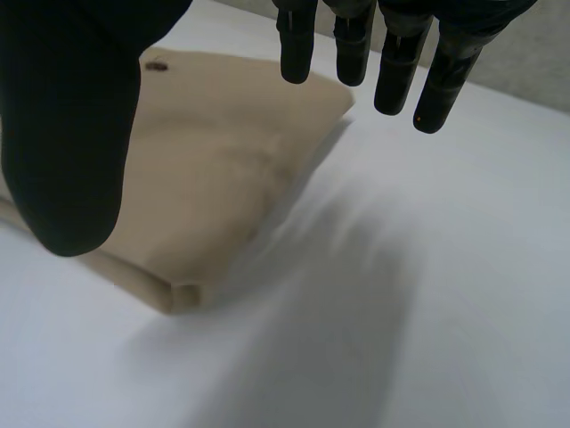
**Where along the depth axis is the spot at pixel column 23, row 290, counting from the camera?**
It's 0.165 m away.

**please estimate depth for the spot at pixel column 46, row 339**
That's 0.148 m.

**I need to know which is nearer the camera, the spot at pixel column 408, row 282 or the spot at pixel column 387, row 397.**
Pretty sure it's the spot at pixel column 387, row 397.

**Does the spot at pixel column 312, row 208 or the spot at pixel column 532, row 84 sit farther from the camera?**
The spot at pixel column 532, row 84 is further.

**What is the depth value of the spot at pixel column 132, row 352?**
The depth is 0.149 m.

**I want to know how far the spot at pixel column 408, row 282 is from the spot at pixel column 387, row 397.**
It comes to 0.073 m.

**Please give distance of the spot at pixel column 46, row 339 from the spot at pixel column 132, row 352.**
Approximately 0.037 m.

